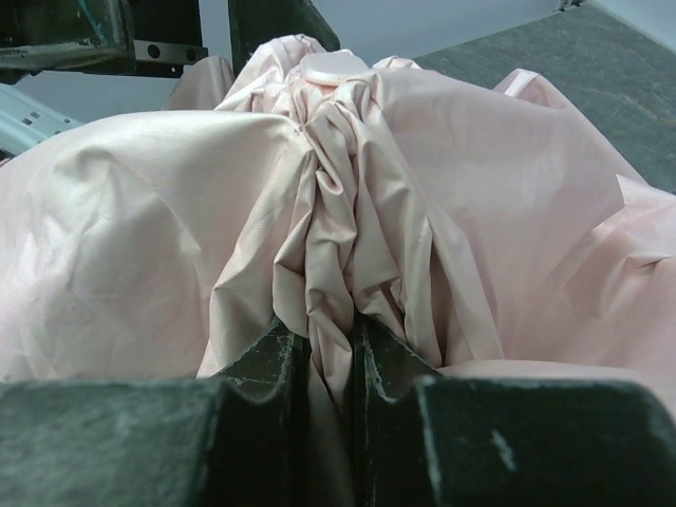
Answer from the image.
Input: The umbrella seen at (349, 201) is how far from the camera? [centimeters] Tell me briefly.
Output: From where the picture was taken, the umbrella seen at (349, 201) is about 10.5 cm away.
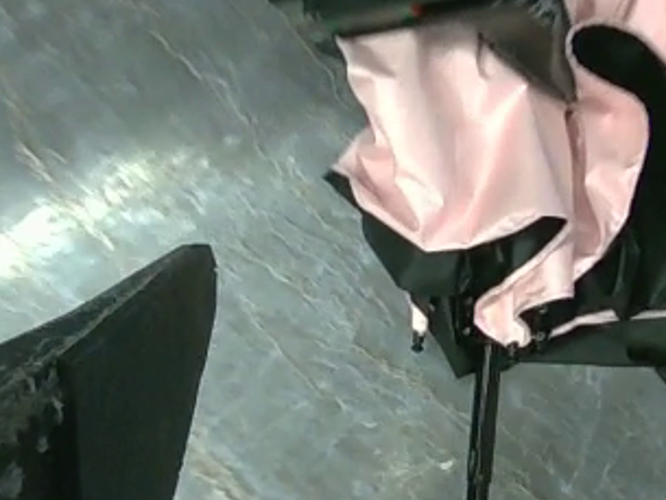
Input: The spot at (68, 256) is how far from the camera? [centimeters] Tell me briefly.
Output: From where the picture was taken, the spot at (68, 256) is about 28.9 cm away.
